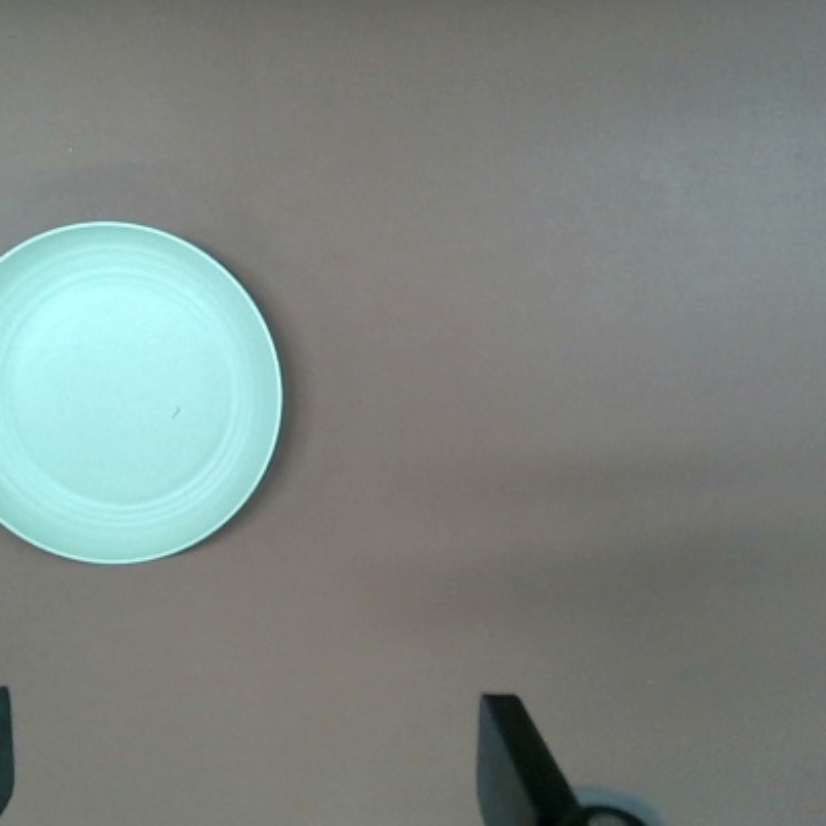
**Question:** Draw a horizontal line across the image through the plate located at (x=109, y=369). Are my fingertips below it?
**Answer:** Yes.

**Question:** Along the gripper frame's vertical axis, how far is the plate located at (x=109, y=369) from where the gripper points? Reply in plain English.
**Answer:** In the gripper frame, the vertical correction needed to align with the plate located at (x=109, y=369) is 49mm up.

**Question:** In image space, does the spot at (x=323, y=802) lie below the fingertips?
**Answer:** Yes.

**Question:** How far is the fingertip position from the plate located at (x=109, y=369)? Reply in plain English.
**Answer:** The distance from the fingertips to the plate located at (x=109, y=369) is 406mm.

